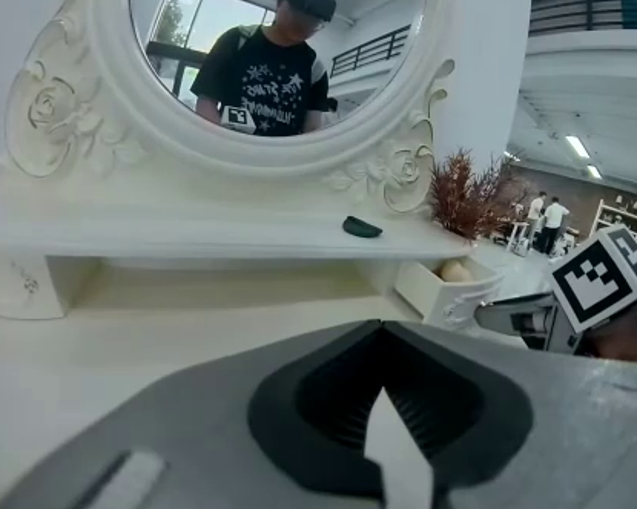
Who's farther from the camera here, the surface at (444, 342) or the surface at (450, 52)? The surface at (450, 52) is the farther one.
What is the distance between the camera and the surface at (424, 40)? I'd estimate 25.2cm.
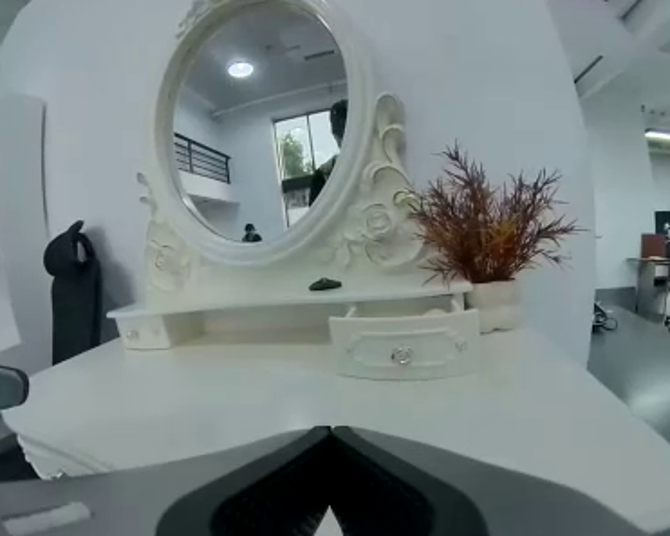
What is the distance between the camera and the surface at (331, 85)? I'd estimate 49.3cm.
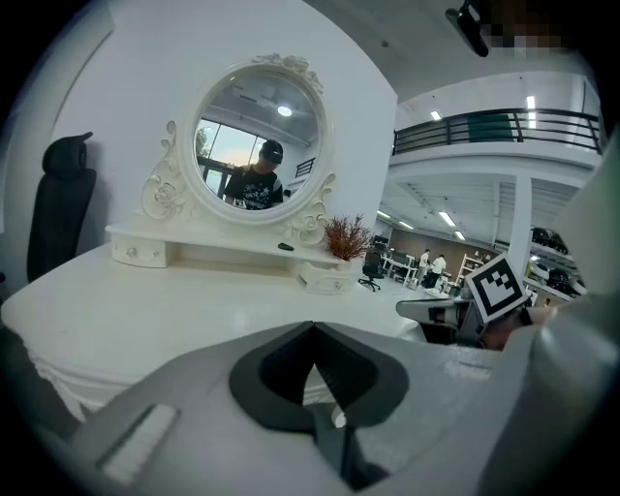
What is the distance between the camera and the surface at (436, 246)? I'd estimate 419.4cm.
